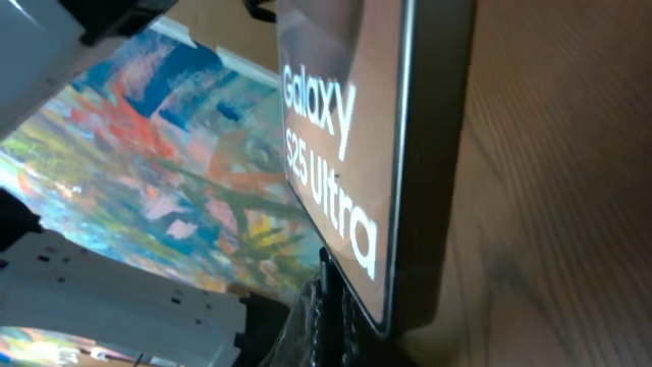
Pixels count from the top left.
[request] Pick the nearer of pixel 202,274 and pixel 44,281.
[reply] Pixel 44,281.
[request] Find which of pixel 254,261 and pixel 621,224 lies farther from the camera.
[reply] Pixel 254,261.
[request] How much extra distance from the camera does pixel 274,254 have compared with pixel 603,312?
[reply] Roughly 42.8 in.
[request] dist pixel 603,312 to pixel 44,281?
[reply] Roughly 15.6 in.
